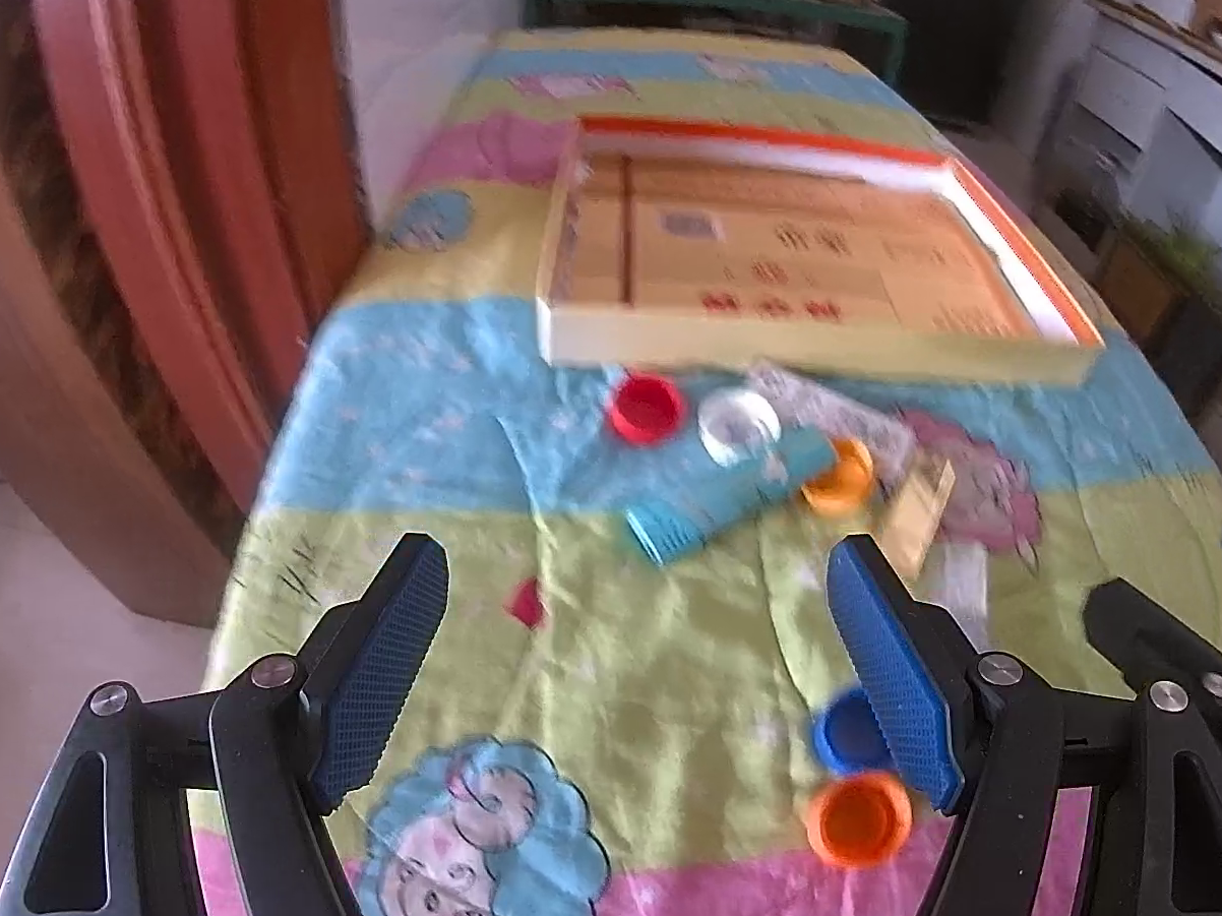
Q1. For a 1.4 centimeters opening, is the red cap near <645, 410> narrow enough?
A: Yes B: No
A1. B

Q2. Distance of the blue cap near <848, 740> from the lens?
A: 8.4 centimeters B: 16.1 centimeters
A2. B

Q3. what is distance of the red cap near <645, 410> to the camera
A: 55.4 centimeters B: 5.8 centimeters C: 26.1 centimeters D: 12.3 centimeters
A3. C

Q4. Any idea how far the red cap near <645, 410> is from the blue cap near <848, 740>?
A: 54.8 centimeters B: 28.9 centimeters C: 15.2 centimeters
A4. C

